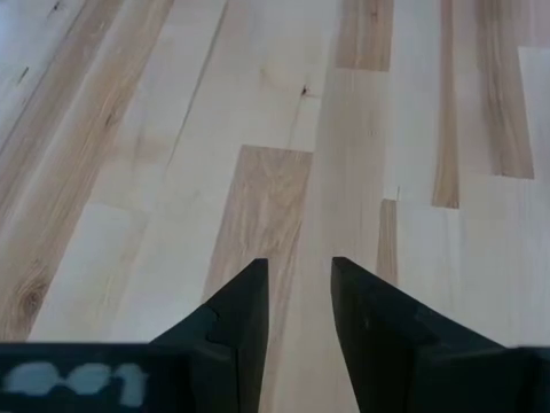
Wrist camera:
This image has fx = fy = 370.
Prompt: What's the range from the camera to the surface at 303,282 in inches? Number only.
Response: 7.8

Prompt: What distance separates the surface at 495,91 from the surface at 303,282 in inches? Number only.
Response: 7.2

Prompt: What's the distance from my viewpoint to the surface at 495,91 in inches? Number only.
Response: 9.8

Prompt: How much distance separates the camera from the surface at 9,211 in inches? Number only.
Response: 9.0

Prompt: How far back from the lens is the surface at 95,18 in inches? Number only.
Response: 11.9

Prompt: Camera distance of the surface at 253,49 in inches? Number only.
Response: 10.9

